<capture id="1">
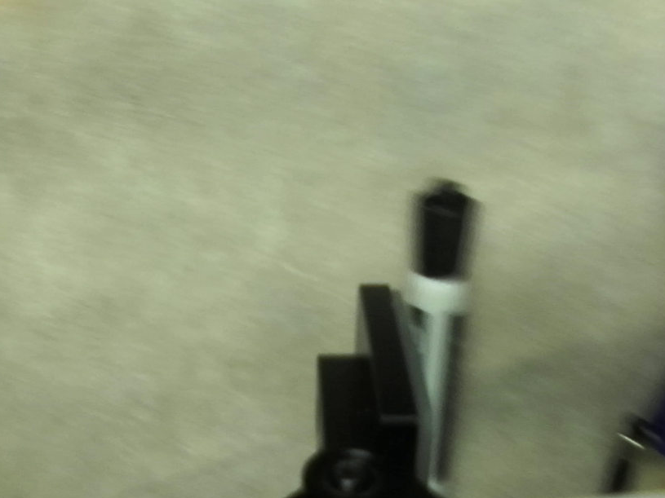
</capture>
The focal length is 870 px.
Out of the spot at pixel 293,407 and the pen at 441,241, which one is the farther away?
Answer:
The spot at pixel 293,407
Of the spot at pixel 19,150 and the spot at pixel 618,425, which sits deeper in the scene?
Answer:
The spot at pixel 618,425
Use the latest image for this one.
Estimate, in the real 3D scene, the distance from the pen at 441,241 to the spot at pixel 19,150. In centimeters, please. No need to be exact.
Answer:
About 13 centimeters
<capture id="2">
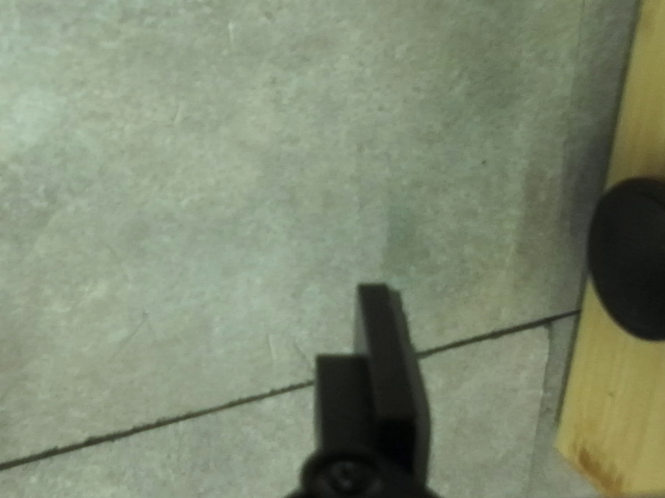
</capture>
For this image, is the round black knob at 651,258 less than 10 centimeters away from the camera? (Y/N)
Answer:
N
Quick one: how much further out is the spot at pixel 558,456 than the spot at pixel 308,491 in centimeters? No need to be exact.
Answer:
About 15 centimeters
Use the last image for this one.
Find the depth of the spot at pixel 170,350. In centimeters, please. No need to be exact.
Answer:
About 18 centimeters
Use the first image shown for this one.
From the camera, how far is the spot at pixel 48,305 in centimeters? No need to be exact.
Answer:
About 28 centimeters
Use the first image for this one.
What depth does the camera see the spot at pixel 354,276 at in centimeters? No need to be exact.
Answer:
About 28 centimeters
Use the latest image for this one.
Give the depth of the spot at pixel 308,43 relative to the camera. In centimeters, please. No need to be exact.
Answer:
About 17 centimeters
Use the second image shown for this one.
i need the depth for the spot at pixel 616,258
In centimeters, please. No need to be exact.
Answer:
About 18 centimeters
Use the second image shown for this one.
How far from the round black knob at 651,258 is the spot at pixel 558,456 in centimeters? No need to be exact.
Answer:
About 10 centimeters
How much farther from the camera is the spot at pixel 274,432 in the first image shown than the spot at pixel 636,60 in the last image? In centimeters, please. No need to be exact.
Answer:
11 centimeters
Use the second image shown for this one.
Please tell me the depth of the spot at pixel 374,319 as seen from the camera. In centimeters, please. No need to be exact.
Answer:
About 13 centimeters
